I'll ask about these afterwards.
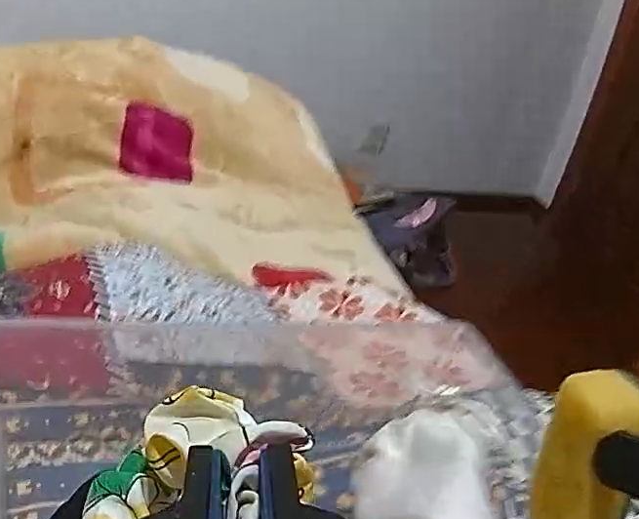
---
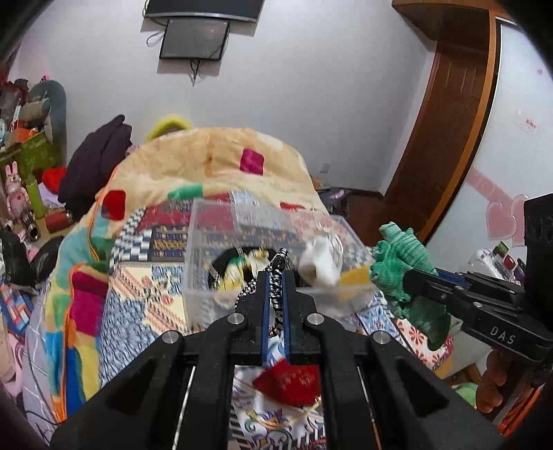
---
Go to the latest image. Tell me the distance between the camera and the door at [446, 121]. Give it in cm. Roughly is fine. 131
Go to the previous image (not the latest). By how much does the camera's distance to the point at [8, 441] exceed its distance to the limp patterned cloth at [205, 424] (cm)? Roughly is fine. 11
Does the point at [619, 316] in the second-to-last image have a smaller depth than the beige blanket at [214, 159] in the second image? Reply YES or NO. NO.
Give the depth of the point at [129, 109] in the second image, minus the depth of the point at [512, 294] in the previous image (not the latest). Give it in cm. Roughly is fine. -74
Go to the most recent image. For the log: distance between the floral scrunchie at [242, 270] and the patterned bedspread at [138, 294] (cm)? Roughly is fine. 14
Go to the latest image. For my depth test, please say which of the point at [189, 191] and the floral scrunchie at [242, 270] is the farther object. point at [189, 191]
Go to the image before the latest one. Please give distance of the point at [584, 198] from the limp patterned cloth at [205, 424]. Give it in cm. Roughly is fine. 225
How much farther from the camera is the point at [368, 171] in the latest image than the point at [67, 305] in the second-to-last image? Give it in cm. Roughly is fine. 165
